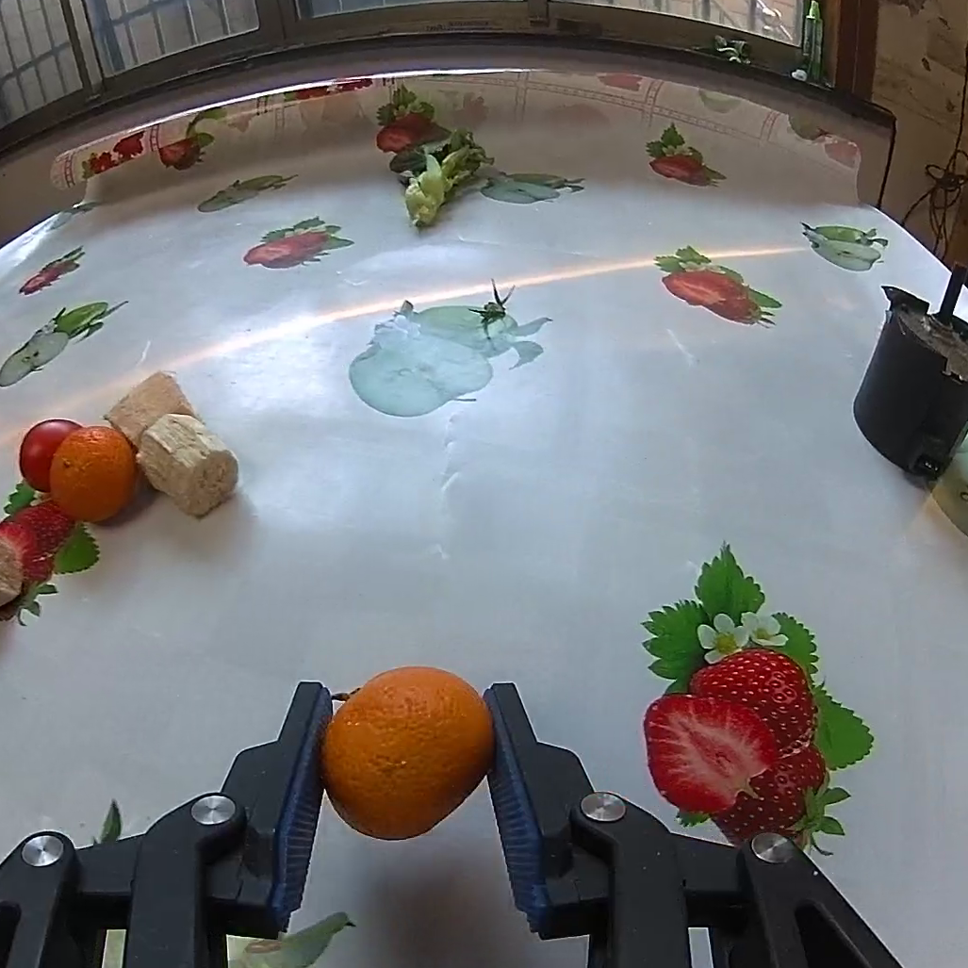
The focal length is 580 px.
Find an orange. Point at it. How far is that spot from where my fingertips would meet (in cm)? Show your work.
Where the fingertips would meet: pixel (407, 710), depth ≈ 12.9 cm
Orange: pixel (407, 755), depth ≈ 9.1 cm
Forward = object depth - fingertip depth = 9.1 - 12.9 = -3.8 cm
Right of the fingertips ≈ 0.0 cm
Down from the fingertips ≈ -0.3 cm
Distance = √(forward² + right² + down²) = √((-3.8)² + 0.0² + (-0.3)²) = 3.8 cm
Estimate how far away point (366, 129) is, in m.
0.476
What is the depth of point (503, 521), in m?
0.187
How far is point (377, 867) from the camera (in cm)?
12.7
